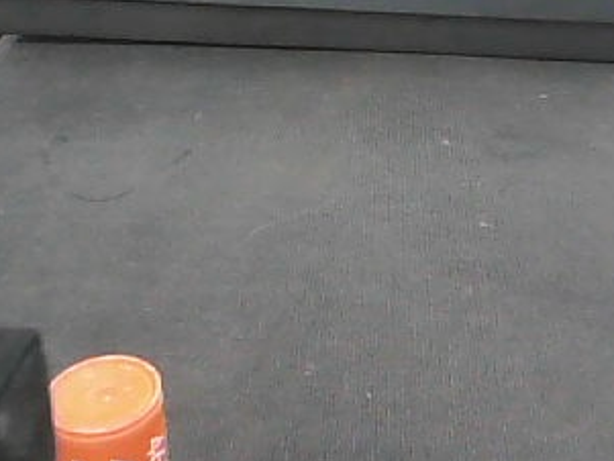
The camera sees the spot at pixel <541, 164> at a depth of 72.7 cm.
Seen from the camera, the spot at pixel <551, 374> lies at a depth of 53.9 cm.
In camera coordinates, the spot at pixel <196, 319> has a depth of 58.1 cm.
